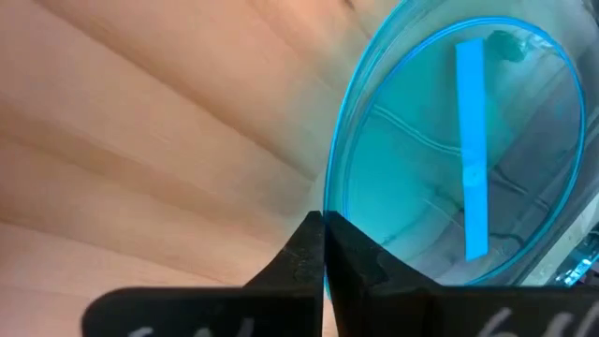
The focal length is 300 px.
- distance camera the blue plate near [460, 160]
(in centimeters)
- About 15.1 cm
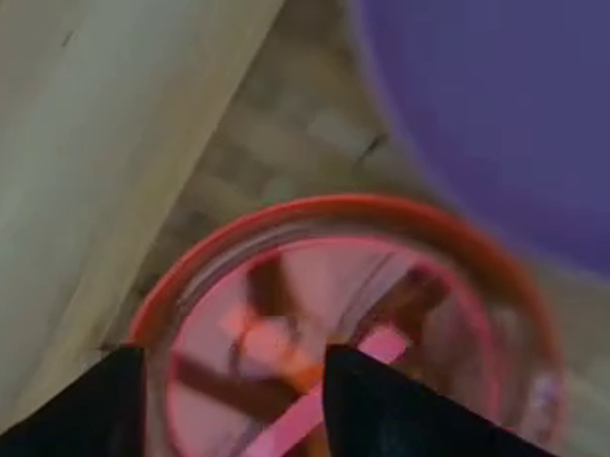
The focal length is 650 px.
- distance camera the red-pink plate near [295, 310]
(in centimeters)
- About 23.5 cm
